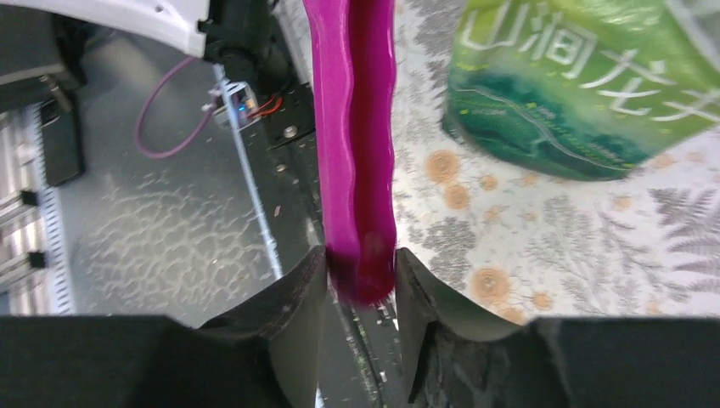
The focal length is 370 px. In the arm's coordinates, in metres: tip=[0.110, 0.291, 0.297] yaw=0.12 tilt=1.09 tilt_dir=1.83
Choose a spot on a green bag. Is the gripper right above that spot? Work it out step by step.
Green bag: at (583, 78)
Where the gripper would land: (361, 253)
Offset right in the picture ≈ 0.124 m
Offset up in the picture ≈ 0.121 m
Picture right, in the arm's axes = (cos(yaw), sin(yaw)) = (cos(0.12), sin(0.12)) = (0.993, 0.120)
Picture up, in the arm's axes = (-sin(yaw), cos(yaw)) = (-0.120, 0.993)
Move = offset right × picture right + offset up × picture up = 0.124 × (0.993, 0.120) + 0.121 × (-0.120, 0.993) = (0.109, 0.135) m
New position = tip + move = (0.110, 0.291) + (0.109, 0.135) = (0.219, 0.426) m
Distance to move = √(0.109² + 0.135²) = 0.174 m
Lined up (within 0.02 m)? 0.174 ≥ 0.02, so no
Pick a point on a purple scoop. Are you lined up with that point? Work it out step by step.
Purple scoop: at (351, 23)
Where the gripper would land: (361, 253)
Offset right in the picture ≈ 0.009 m (measured parallel to the ground, though from here the point appears left of the landing spot)
Offset up in the picture ≈ 0.068 m
Picture right, in the arm's axes = (cos(yaw), sin(yaw)) = (cos(0.12), sin(0.12)) = (0.993, 0.120)
Picture up, in the arm's axes = (-sin(yaw), cos(yaw)) = (-0.120, 0.993)
Move = offset right × picture right + offset up × picture up = 0.009 × (0.993, 0.120) + 0.068 × (-0.120, 0.993) = (0.001, 0.069) m
New position = tip + move = (0.110, 0.291) + (0.001, 0.069) = (0.111, 0.360) m
Distance to move = √(0.001² + 0.069²) = 0.069 m
Lined up (within 0.02 m)? 0.069 ≥ 0.02, so no
